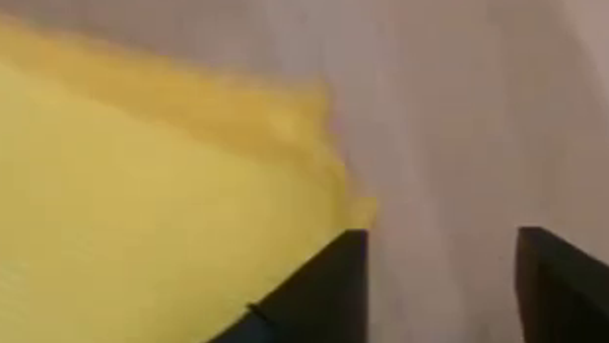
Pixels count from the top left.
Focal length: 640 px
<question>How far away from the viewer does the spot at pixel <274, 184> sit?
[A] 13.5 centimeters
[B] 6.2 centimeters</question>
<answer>[A]</answer>
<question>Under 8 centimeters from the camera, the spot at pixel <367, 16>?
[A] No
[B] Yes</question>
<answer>[A]</answer>
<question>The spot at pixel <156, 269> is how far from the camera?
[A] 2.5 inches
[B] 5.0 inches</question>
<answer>[B]</answer>
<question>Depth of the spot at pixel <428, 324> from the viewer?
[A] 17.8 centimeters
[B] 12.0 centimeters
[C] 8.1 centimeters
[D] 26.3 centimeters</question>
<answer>[B]</answer>
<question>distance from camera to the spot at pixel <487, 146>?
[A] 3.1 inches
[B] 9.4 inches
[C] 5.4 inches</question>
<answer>[C]</answer>
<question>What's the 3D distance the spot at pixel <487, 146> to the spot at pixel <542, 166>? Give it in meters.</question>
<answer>0.013 meters</answer>
